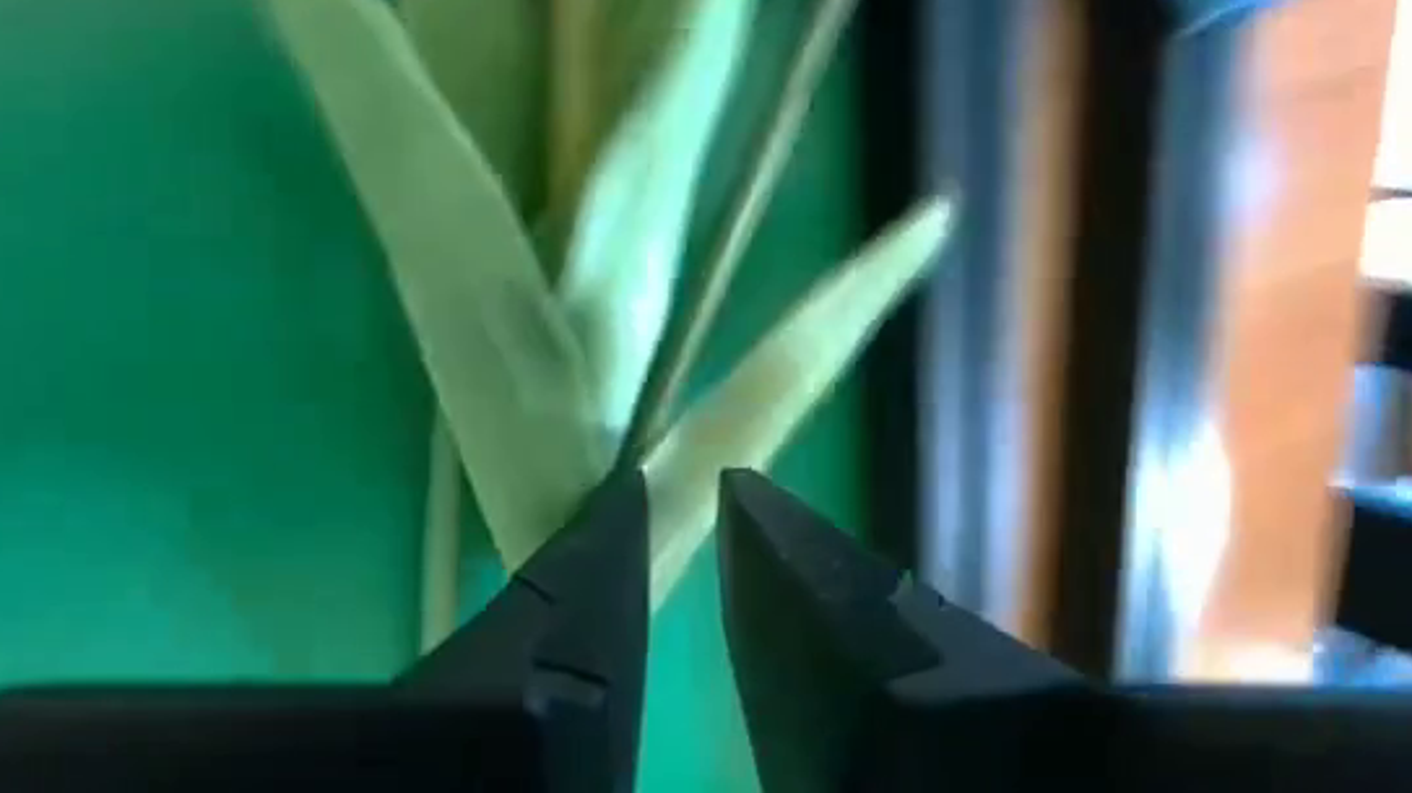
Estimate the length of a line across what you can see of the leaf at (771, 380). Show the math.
True span ≈ 1.2 cm
Endpoints: (744, 359), (807, 409)
Span in the image = sqrt((807 - 744)^2 + (409 - 359)^2) = 80 px
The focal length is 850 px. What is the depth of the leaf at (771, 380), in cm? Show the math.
Distance from the camera = focal length * true span / span in the image = 850 * 1.2 / 80 = 12.8 cm
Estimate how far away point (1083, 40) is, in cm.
13.1
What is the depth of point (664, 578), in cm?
12.8
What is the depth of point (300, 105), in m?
0.10
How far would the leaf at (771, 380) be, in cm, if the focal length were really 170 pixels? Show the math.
Distance from the camera = focal length * true span / span in the image = 170 * 1.2 / 80 = 2.5 cm
